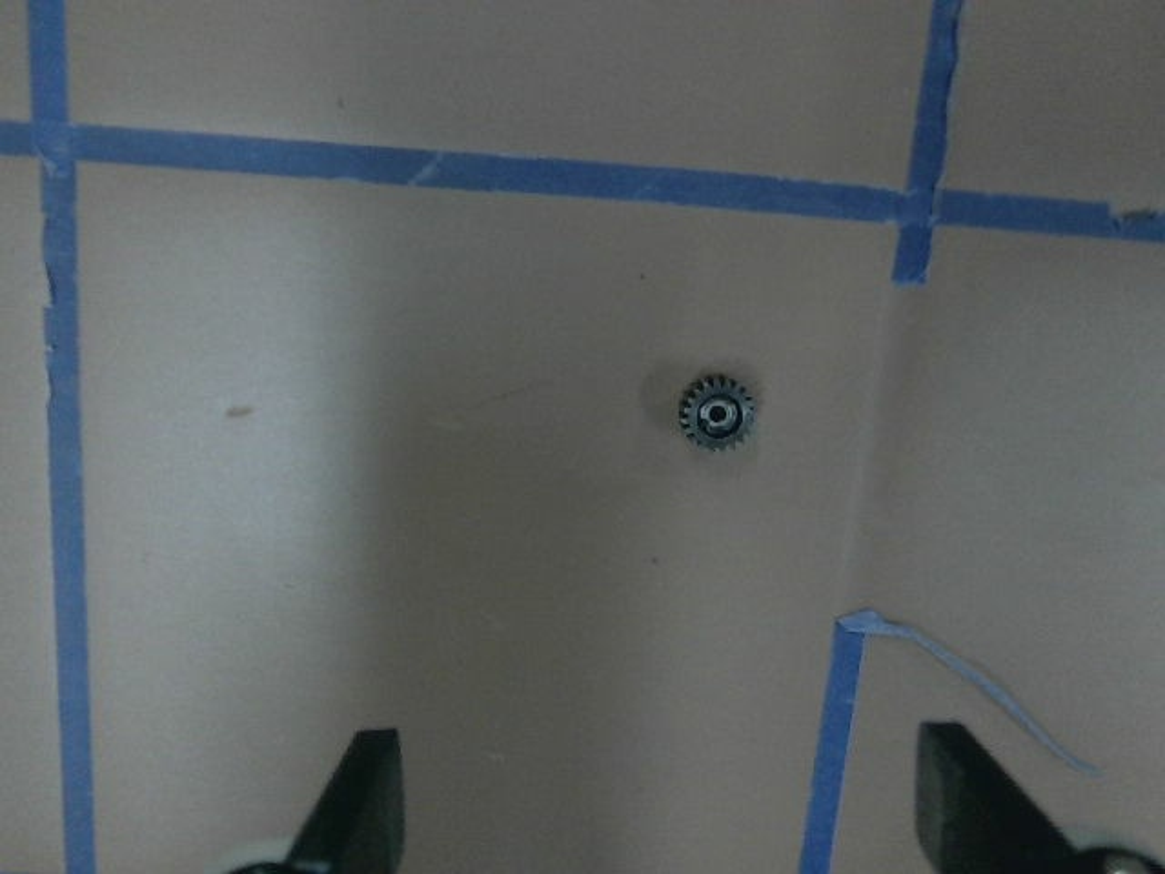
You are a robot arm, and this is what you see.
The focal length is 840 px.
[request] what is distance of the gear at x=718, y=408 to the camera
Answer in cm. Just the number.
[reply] 24.7
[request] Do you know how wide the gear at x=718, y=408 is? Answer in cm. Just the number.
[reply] 2.2
